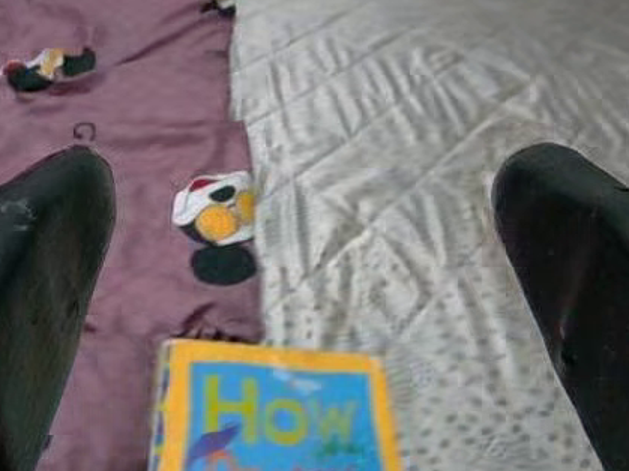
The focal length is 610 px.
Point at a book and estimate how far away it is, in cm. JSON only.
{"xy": [275, 441], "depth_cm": 39.2}
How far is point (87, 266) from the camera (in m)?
0.092
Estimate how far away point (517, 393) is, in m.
0.443
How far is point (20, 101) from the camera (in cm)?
63.1
